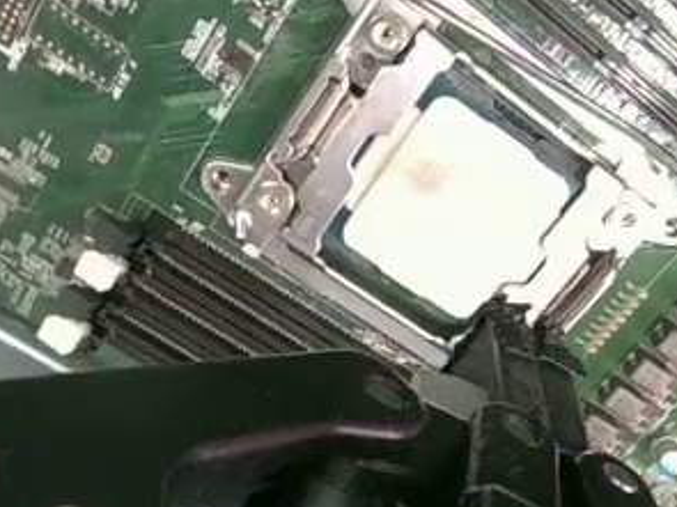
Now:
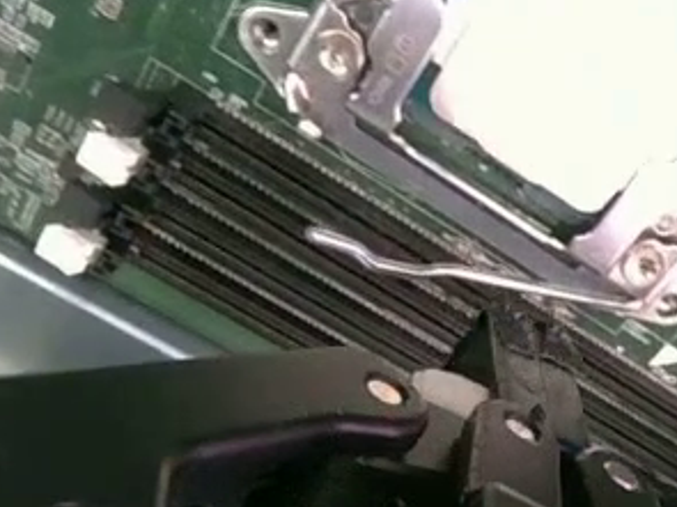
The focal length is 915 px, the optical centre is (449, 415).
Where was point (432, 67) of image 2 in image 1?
[345, 211]
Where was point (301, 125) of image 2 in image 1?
[246, 247]
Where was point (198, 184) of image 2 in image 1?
[165, 287]
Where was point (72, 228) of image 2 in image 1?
[66, 319]
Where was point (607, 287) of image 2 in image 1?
hidden
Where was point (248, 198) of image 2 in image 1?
[203, 298]
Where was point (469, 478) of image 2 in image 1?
on the gripper
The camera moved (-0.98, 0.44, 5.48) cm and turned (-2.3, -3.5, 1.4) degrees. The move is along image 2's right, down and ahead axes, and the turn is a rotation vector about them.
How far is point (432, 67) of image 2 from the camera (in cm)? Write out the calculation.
In image 1: (345, 211)
Lens distortion: small
Without the rotation = (345, 211) rotated by (2.3, 3.5, -1.4) degrees = (395, 175)
Shift in y = 175 - 67 = 108 px
Pixels from centre = 175 - 415 = -240 px
Depth = (focal length * move down - pixels from centre * move ahead) / shift = (915 * 0.44 - (-240) * 5.48) / 108 = (402.6 - (-1315.2)) / 108 = 1717.8 / 108 = 15.9 cm
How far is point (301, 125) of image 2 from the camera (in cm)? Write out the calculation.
In image 1: (246, 247)
Lens distortion: small
Without the rotation = (246, 247) rotated by (2.3, 3.5, -1.4) degrees = (298, 215)
Shift in y = 215 - 125 = 90 px
Pixels from centre = 215 - 415 = -200 px
Depth = (focal length * move down - pixels from centre * move ahead) / shift = (915 * 0.44 - (-200) * 5.48) / 90 = (402.6 - (-1096)) / 90 = 1498.6 / 90 = 16.7 cm
